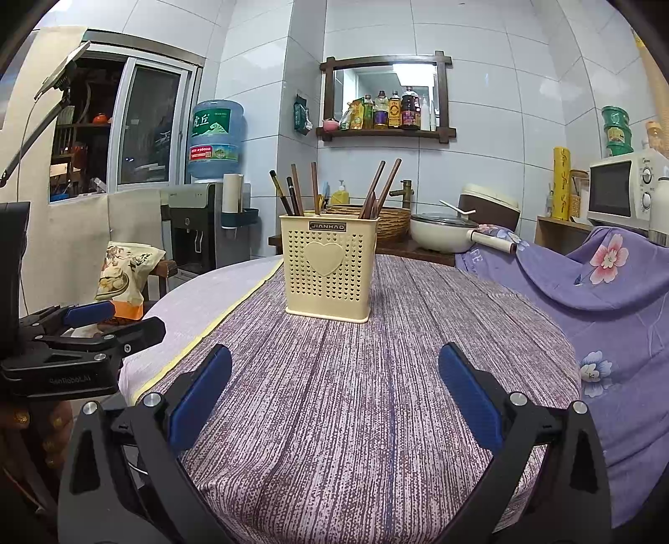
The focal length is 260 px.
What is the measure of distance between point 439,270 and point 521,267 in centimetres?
31.0

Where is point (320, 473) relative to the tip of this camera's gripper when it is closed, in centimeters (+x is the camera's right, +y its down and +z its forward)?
(-1.1, 10.9, 1.3)

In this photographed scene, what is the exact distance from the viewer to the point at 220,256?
1067 mm

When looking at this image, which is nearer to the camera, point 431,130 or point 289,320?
point 289,320

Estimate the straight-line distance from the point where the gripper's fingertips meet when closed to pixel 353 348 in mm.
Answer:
194

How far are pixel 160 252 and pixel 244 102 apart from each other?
936 mm

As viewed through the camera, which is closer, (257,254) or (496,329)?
(496,329)

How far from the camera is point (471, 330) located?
34.9 centimetres

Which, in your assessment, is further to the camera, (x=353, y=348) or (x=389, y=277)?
(x=389, y=277)

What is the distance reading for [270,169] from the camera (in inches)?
43.64

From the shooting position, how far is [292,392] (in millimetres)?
231

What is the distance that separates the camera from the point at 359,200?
1389mm

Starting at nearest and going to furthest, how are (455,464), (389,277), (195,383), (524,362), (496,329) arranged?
(195,383), (455,464), (524,362), (496,329), (389,277)

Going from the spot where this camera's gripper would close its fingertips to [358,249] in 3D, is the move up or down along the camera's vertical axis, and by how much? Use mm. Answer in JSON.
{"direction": "up", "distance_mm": 64}

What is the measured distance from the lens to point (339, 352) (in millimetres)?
303

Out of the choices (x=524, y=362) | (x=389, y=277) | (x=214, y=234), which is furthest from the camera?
(x=214, y=234)

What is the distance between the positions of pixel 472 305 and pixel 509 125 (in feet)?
3.835

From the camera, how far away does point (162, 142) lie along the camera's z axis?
3.292 ft

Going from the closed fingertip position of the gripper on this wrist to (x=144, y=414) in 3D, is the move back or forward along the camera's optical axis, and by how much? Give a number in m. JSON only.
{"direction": "back", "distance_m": 0.076}

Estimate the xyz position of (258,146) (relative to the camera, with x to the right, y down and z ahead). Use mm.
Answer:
(-364, -596, 1102)

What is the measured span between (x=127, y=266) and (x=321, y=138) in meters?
1.239

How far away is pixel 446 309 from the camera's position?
16.64 inches

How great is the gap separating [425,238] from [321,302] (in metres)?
0.648

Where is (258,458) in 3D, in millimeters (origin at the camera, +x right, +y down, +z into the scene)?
(-57, 142, 150)

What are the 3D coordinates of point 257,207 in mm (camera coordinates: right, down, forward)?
(-370, -303, 1184)

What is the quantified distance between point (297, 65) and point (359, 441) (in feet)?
4.935

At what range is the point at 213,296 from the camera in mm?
454
